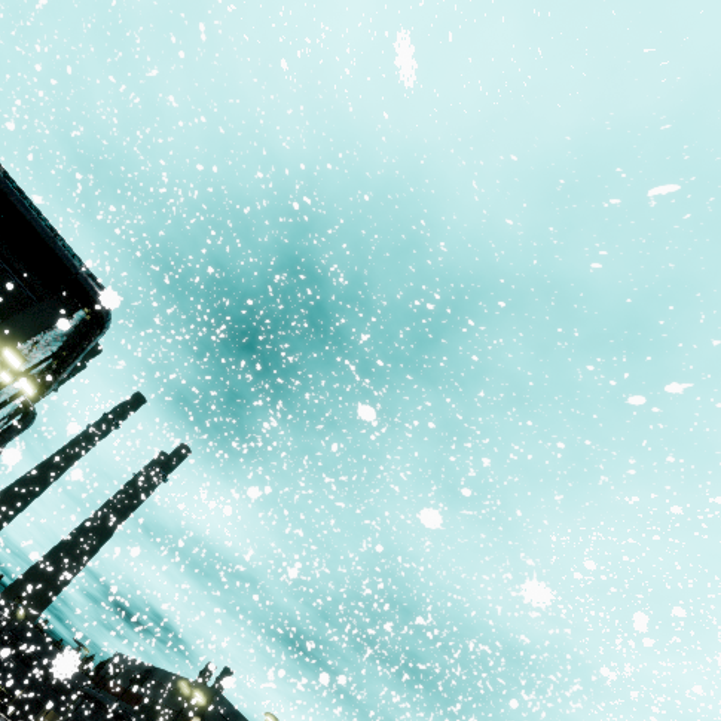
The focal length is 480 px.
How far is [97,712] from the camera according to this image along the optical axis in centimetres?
4275

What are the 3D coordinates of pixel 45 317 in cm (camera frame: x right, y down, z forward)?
(-1224, -166, 1741)

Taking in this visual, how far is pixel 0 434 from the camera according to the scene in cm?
3205

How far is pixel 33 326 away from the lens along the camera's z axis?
55.9 ft

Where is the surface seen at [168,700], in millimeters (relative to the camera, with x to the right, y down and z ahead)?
(-16238, 28601, 38145)

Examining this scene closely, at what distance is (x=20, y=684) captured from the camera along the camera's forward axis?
215 feet

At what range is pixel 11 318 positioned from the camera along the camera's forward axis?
1656 cm

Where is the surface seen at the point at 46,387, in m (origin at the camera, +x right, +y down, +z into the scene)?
(-17.04, 1.46, 24.29)

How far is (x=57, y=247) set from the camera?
57.3 ft

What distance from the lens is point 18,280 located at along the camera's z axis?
1732 centimetres

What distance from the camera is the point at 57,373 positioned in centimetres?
2264

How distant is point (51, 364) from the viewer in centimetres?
2237
